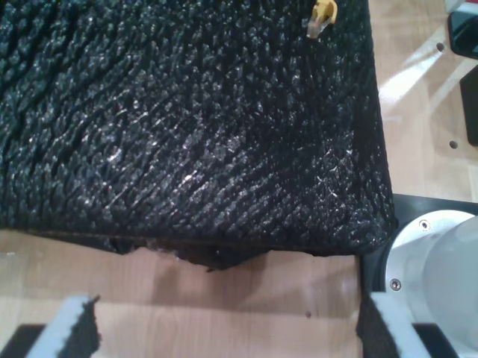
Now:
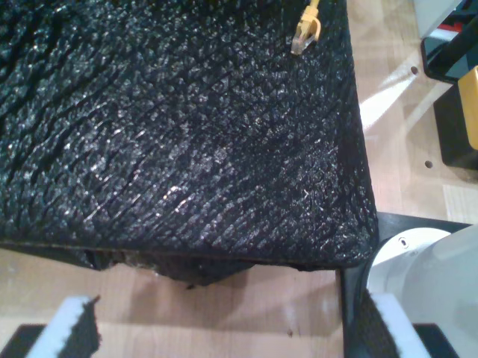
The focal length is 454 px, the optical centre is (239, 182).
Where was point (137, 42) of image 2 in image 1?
[152, 31]
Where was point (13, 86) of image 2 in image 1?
[33, 80]
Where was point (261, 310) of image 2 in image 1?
[279, 293]
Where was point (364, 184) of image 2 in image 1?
[380, 169]
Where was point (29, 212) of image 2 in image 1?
[50, 203]
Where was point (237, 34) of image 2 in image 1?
[252, 19]
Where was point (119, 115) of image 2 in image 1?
[135, 107]
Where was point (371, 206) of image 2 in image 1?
[387, 191]
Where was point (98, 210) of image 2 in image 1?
[116, 200]
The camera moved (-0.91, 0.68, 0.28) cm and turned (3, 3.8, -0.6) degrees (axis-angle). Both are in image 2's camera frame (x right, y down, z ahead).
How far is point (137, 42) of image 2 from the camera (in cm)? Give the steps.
In image 1: (152, 31)
Lens distortion: small
With the camera's turn undone = (152, 31) rotated by (-3, -3.8, 0.6) degrees = (123, 54)
Shift in x = 123 - 137 = -14 px
Pixels from centre = 123 - 239 = -116 px
Depth = (focal length · move right - pixels from centre · move ahead) / shift = (454 · (-0.91) - (-116) · 0.28) / (-14) = (-413.14 - (-32.48)) / (-14) = -380.66 / (-14) = 27.2 cm
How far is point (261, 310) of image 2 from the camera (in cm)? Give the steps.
In image 1: (279, 293)
Lens distortion: small
With the camera's turn undone = (279, 293) rotated by (-3, -3.8, 0.6) degrees = (248, 318)
Shift in x = 248 - 261 = -13 px
Pixels from centre = 248 - 239 = 9 px
Depth = (focal length · move right - pixels from centre · move ahead) / shift = (454 · (-0.91) - 9 · 0.28) / (-13) = (-413.14 - 2.52) / (-13) = -415.66 / (-13) = 32.0 cm
